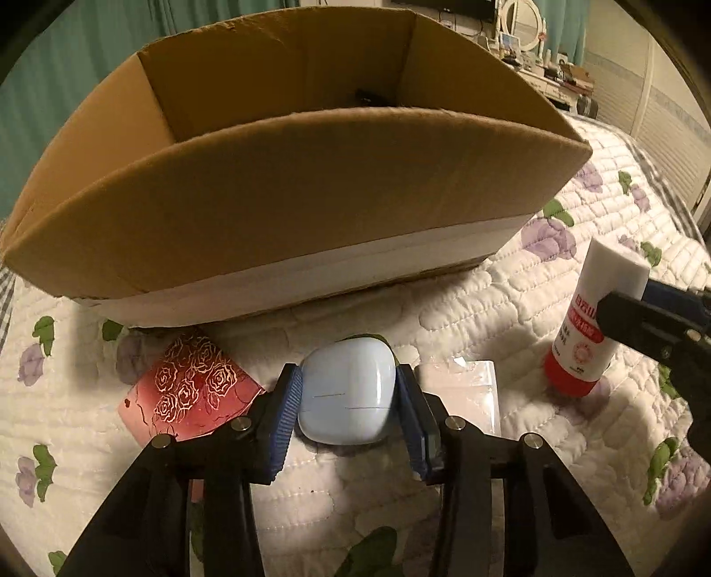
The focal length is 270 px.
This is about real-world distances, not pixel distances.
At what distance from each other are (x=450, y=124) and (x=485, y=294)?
115 millimetres

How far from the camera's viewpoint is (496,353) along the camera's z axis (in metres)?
0.125

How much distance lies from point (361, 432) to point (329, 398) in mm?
20

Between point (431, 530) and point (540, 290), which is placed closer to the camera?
point (431, 530)

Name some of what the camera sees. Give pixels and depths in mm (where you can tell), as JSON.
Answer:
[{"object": "clear flat packet", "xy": [462, 391]}, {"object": "cardboard box", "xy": [285, 195], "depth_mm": 59}, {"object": "pale blue rounded case", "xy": [347, 391], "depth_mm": 105}]

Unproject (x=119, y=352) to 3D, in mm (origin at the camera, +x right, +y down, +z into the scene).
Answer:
(-136, 29, 122)

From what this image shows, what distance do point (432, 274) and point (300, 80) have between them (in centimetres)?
18.8

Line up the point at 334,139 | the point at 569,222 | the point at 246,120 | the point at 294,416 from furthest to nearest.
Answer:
the point at 246,120
the point at 569,222
the point at 294,416
the point at 334,139

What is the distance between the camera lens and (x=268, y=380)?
124 millimetres

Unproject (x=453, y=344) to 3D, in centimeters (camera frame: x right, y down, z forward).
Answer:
(5.5, 2.1, 12.9)

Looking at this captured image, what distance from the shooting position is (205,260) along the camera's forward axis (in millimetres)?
71

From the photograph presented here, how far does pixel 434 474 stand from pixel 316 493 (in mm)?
64

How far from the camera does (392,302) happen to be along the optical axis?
0.142 metres

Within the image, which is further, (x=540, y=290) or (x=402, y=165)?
(x=540, y=290)

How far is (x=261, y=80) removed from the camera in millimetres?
156

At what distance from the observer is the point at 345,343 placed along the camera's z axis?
0.119 m

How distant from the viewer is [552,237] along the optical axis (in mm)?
149

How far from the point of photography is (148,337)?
0.419ft
